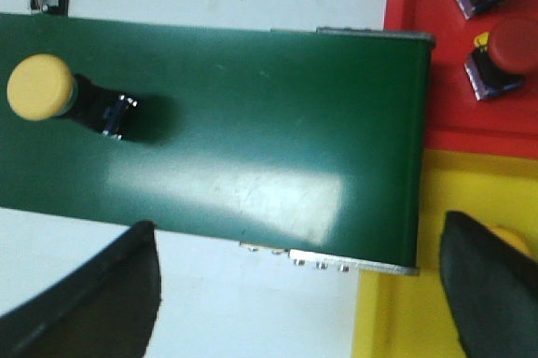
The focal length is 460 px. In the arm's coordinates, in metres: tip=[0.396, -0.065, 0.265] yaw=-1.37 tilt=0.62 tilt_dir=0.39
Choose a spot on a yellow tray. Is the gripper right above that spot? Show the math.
Yellow tray: pixel (410, 323)
Going straight down, the gripper lands at: (344, 246)
Offset right in the picture ≈ 0.041 m
Offset up in the picture ≈ -0.055 m
Picture right, in the arm's axes = (cos(yaw), sin(yaw)) = (cos(-1.37), sin(-1.37)) = (0.199, -0.980)
Picture up, in the arm's axes = (-sin(yaw), cos(yaw)) = (0.980, 0.199)
Move = offset right × picture right + offset up × picture up = 0.041 × (0.199, -0.980) + (-0.055) × (0.980, 0.199) = (-0.046, -0.051) m
New position = tip + move = (0.396, -0.065) + (-0.046, -0.051) = (0.350, -0.116) m
Distance to move = √((-0.046)² + (-0.051)²) = 0.069 m
Lined up (within 0.02 m)? 0.069 ≥ 0.02, so no
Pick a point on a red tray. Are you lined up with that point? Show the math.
Red tray: pixel (523, 115)
Going straight down, the gripper lands at: (344, 246)
Offset right in the picture ≈ 0.135 m
Offset up in the picture ≈ 0.093 m
Picture right, in the arm's axes = (cos(yaw), sin(yaw)) = (cos(-1.37), sin(-1.37)) = (0.199, -0.980)
Picture up, in the arm's axes = (-sin(yaw), cos(yaw)) = (0.980, 0.199)
Move = offset right × picture right + offset up × picture up = 0.135 × (0.199, -0.980) + 0.093 × (0.980, 0.199) = (0.118, -0.114) m
New position = tip + move = (0.396, -0.065) + (0.118, -0.114) = (0.514, -0.179) m
Distance to move = √(0.118² + (-0.114)²) = 0.164 m
Lined up (within 0.02 m)? 0.164 ≥ 0.02, so no
